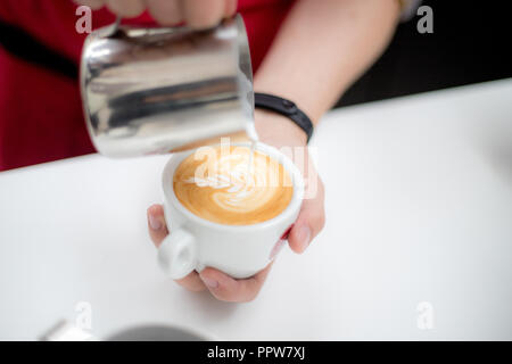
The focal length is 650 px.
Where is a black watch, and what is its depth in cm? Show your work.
Position in the image: (285, 110)
Edge pixels: (255, 92), (313, 127)
Apparent span = √((313 − 255)² + (127 − 92)²) = 68 px
True span ≈ 5.8 cm
Depth = focal length × true span / apparent span = 650 × 5.8 / 68 = 55.4 cm
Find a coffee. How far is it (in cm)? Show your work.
Position in the image: (232, 185)
Edge pixels: (173, 179), (292, 191)
Apparent span = √((292 − 173)² + (191 − 179)²) = 120 px
True span ≈ 8.3 cm
Depth = focal length × true span / apparent span = 650 × 8.3 / 120 = 45.0 cm
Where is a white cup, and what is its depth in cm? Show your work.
Position in the image: (222, 238)
Edge pixels: (158, 248), (298, 211)
Apparent span = √((298 − 158)² + (248 − 211)²) = 145 px
True span ≈ 9.2 cm
Depth = focal length × true span / apparent span = 650 × 9.2 / 145 = 41.2 cm
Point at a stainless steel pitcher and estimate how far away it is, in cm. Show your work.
Position in the image: (165, 88)
Edge pixels: (83, 97), (252, 79)
Apparent span = √((252 − 83)² + (97 − 79)²) = 170 px
True span ≈ 9.4 cm
Depth = focal length × true span / apparent span = 650 × 9.4 / 170 = 35.9 cm
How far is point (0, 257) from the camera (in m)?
0.471
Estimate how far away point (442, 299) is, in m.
0.468
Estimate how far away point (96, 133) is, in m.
0.366
